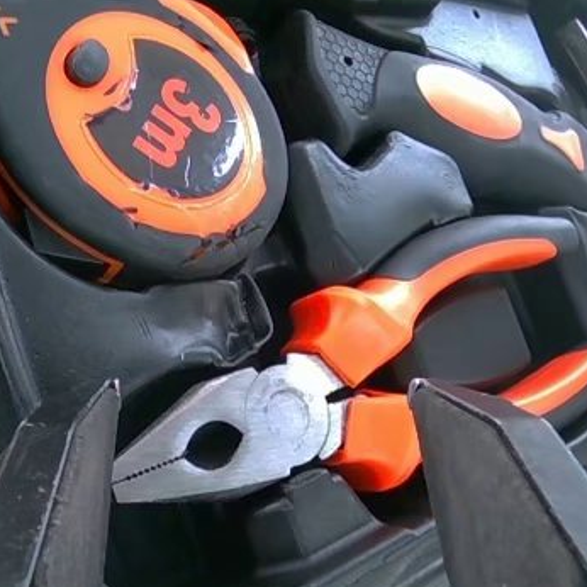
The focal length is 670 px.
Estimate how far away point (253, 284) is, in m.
0.14
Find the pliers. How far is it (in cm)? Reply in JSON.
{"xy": [236, 435], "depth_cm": 12.2}
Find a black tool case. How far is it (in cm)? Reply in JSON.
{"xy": [307, 586], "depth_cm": 11.8}
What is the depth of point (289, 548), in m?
0.12
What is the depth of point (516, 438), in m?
0.07
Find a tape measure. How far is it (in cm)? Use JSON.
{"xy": [128, 119], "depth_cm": 11.7}
